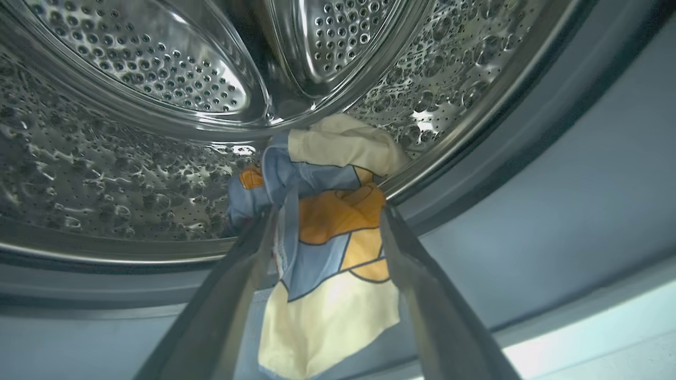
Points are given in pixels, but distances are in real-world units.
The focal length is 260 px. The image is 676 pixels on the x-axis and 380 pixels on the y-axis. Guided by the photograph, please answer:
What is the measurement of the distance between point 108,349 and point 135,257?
0.054m

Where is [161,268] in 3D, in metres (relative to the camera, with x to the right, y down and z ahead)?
(-0.118, 0.056, 0.173)

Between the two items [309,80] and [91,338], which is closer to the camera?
[91,338]

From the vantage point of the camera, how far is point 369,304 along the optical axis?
136mm

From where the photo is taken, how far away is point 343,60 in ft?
1.193

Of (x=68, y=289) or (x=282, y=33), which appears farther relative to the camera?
(x=282, y=33)

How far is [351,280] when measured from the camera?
0.459 feet

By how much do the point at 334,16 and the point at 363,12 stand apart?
0.119ft

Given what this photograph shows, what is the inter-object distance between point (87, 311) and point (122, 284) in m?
0.021

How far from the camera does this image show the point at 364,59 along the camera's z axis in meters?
0.357

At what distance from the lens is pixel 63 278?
141 millimetres

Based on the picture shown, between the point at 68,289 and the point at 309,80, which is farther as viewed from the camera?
the point at 309,80

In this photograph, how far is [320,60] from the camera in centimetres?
36.4

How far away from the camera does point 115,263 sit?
0.160 metres

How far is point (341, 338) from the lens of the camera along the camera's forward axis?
13.4 centimetres

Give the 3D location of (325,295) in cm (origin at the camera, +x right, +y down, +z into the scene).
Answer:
(-0.6, 5.9, 14.1)

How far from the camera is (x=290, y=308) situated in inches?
5.84

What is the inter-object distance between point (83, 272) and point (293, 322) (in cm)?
12.9

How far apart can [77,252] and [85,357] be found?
0.060 metres

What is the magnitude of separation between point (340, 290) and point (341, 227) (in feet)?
0.113

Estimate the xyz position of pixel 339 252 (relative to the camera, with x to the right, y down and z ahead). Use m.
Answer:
(0.002, 0.037, 0.146)
